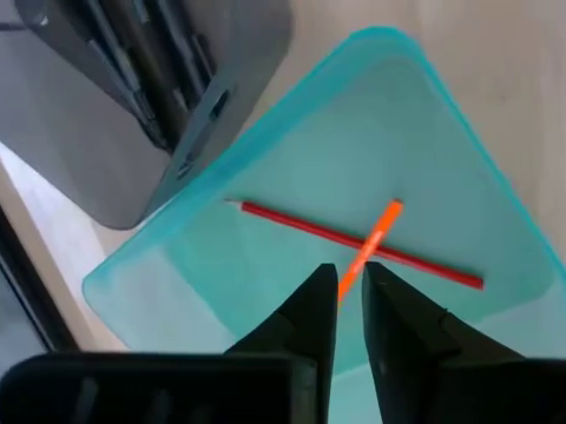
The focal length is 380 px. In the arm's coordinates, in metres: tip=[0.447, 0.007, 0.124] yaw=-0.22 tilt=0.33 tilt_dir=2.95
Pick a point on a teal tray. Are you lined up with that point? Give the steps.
Teal tray: at (466, 177)
Going straight down, the gripper lands at: (405, 174)
Gap right in the picture ≈ 0.034 m
Gap up in the picture ≈ 0.001 m
Picture right, in the arm's axes = (cos(yaw), sin(yaw)) = (cos(-0.22), sin(-0.22)) = (0.976, -0.218)
Picture up, in the arm's axes = (-sin(yaw), cos(yaw)) = (0.218, 0.976)
Move = gap right * picture right + gap up * picture up = 0.034 * (0.976, -0.218) + 0.001 * (0.218, 0.976) = (0.033, -0.006) m
New position = tip + move = (0.447, 0.007) + (0.033, -0.006) = (0.480, 0.001) m
Distance to move = sqrt(0.033^2 + (-0.006)^2) = 0.034 m
Lined up (within 0.02 m)? 0.034 >= 0.02, so no
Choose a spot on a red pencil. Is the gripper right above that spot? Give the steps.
Red pencil: at (287, 218)
Going straight down, the gripper lands at: (405, 174)
Gap right in the picture ≈ -0.077 m
Gap up in the picture ≈ -0.037 m
Picture right, in the arm's axes = (cos(yaw), sin(yaw)) = (cos(-0.22), sin(-0.22)) = (0.976, -0.218)
Picture up, in the arm's axes = (-sin(yaw), cos(yaw)) = (0.218, 0.976)
Move = gap right * picture right + gap up * picture up = -0.077 * (0.976, -0.218) + (-0.037) * (0.218, 0.976) = (-0.083, -0.019) m
New position = tip + move = (0.447, 0.007) + (-0.083, -0.019) = (0.364, -0.012) m
Distance to move = sqrt((-0.083)^2 + (-0.019)^2) = 0.085 m
Lined up (within 0.02 m)? 0.085 >= 0.02, so no
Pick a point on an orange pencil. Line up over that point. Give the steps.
Orange pencil: at (380, 226)
Going straight down, the gripper lands at: (405, 174)
Gap right in the picture ≈ -0.014 m
Gap up in the picture ≈ -0.035 m
Picture right, in the arm's axes = (cos(yaw), sin(yaw)) = (cos(-0.22), sin(-0.22)) = (0.976, -0.218)
Picture up, in the arm's axes = (-sin(yaw), cos(yaw)) = (0.218, 0.976)
Move = gap right * picture right + gap up * picture up = -0.014 * (0.976, -0.218) + (-0.035) * (0.218, 0.976) = (-0.021, -0.031) m
New position = tip + move = (0.447, 0.007) + (-0.021, -0.031) = (0.426, -0.024) m
Distance to move = sqrt((-0.021)^2 + (-0.031)^2) = 0.037 m
Already lined up (within 0.02 m)? 0.037 >= 0.02, so no
